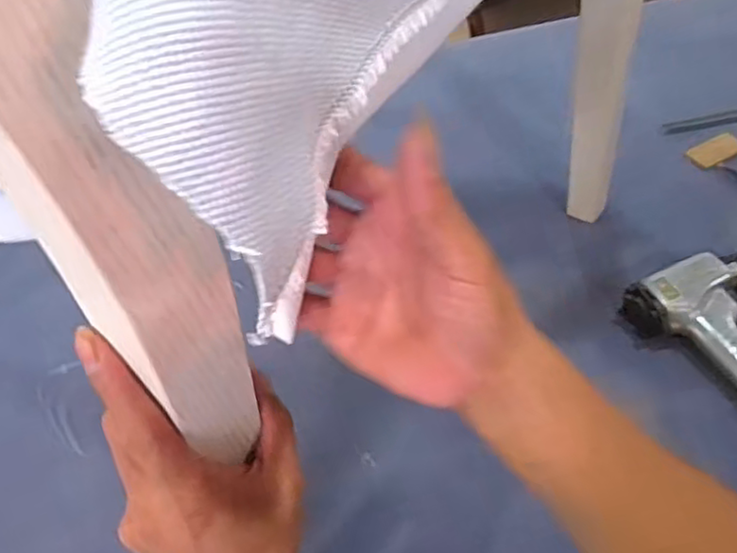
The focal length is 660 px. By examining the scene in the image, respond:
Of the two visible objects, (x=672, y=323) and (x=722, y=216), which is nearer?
(x=672, y=323)

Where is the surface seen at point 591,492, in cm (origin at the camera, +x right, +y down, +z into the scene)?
(10.5, 10.2, 29.8)

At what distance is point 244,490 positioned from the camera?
0.311 m

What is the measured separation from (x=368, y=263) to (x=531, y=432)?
0.109 metres

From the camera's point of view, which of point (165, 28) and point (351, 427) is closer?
point (165, 28)

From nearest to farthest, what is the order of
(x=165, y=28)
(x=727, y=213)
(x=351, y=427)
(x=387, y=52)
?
(x=165, y=28)
(x=387, y=52)
(x=351, y=427)
(x=727, y=213)

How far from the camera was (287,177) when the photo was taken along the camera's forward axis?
0.683 feet

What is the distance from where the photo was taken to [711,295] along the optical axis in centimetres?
55.7

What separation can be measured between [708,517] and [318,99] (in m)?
0.251

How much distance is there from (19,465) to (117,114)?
532mm

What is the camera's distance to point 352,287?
30.8cm

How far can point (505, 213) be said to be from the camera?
728 mm

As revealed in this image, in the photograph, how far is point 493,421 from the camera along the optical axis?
30.5 cm

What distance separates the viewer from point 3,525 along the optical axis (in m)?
0.567

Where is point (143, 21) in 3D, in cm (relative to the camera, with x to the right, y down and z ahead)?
(-5.3, -6.0, 16.8)

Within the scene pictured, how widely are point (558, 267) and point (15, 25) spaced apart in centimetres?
55.6

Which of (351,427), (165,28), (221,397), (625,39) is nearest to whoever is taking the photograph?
(165,28)

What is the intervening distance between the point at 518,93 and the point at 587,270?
33.6 centimetres

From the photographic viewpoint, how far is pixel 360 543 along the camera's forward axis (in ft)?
1.639

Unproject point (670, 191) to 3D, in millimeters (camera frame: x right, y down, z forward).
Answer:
(342, -95, 732)

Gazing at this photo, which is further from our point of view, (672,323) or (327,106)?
(672,323)

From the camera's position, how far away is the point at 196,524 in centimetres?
29.0
